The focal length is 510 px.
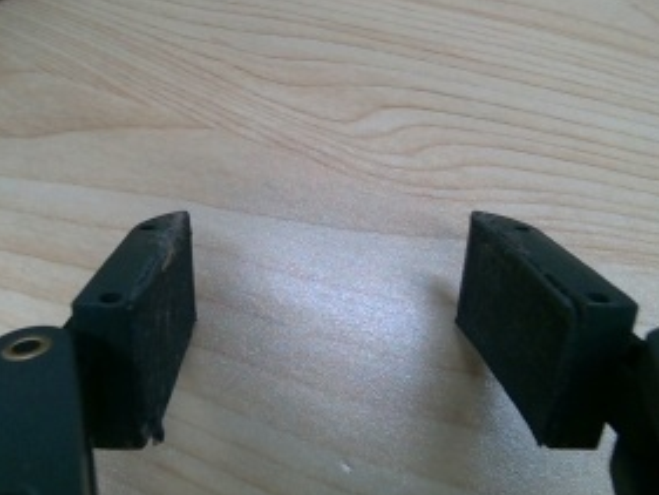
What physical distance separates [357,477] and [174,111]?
3.82 inches

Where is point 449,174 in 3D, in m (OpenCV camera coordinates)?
(0.029, -0.018, 0.128)

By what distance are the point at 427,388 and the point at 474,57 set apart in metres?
0.10

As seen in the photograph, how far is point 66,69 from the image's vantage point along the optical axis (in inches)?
5.30

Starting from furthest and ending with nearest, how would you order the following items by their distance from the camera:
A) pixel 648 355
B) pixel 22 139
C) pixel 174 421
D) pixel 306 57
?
pixel 306 57, pixel 22 139, pixel 174 421, pixel 648 355

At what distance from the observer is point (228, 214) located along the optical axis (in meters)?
0.12

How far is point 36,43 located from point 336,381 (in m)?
0.13

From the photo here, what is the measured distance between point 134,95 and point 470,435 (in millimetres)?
115

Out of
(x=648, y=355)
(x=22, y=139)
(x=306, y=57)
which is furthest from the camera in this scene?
(x=306, y=57)

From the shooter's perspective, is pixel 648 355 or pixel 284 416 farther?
pixel 284 416

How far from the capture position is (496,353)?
8.5 centimetres

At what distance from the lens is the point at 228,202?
4.68 inches

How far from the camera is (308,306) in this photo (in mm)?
109

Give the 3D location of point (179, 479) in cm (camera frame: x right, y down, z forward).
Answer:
(-2.7, 4.2, 9.1)

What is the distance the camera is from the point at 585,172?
0.431 feet

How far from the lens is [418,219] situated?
0.12 m

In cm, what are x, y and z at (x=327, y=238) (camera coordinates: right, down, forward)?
(-0.1, -0.2, 11.7)

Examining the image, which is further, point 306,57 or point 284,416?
point 306,57

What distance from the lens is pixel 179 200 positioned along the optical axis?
0.387ft

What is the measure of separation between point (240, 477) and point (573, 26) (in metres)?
0.15

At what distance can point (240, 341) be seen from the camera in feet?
0.34

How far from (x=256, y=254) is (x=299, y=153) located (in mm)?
30
